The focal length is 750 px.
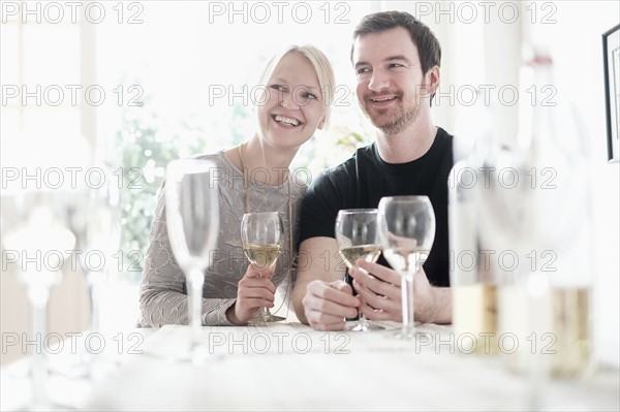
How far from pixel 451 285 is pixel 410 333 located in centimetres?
87

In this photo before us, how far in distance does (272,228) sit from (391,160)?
3.35ft

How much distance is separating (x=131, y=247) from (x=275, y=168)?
7.40 ft

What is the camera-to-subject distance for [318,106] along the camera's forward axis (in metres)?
2.34

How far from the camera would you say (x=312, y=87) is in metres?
2.32

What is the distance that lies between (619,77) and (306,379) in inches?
92.0

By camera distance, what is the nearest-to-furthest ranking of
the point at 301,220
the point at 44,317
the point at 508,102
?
1. the point at 44,317
2. the point at 301,220
3. the point at 508,102

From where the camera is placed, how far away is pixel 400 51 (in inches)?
96.5

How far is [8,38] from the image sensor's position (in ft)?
13.2

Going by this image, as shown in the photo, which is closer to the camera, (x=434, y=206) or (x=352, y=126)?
(x=434, y=206)

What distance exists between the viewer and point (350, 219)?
136 centimetres

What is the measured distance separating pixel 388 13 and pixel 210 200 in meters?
1.80

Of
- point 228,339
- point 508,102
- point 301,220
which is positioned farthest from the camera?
point 508,102

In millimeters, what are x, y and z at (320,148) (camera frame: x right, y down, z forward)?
(61, -325, 4203)

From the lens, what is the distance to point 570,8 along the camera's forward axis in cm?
323

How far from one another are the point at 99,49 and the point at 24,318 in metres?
1.49

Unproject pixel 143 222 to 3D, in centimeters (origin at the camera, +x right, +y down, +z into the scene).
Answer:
(-97, 10, 434)

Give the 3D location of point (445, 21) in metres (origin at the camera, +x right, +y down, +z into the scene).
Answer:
(0.78, -1.06, 4.29)

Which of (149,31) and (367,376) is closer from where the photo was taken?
(367,376)

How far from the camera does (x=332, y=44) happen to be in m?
4.43

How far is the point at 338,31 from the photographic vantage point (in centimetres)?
442

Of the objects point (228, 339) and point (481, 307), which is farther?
point (228, 339)

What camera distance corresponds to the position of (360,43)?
246 cm
